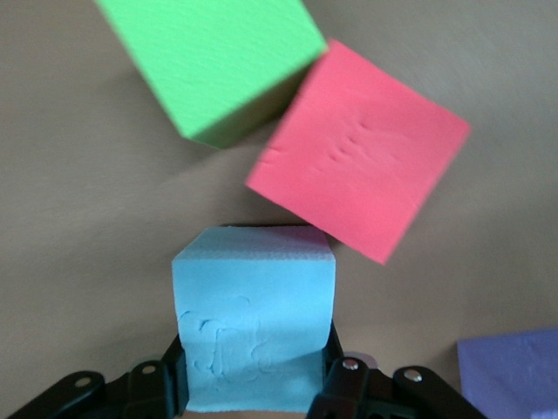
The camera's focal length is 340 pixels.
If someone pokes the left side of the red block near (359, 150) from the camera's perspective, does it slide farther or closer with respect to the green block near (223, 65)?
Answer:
Farther.
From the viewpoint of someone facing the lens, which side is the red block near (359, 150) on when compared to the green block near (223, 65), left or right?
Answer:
Left.
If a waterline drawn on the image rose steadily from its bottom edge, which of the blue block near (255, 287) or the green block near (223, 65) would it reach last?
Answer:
The green block.
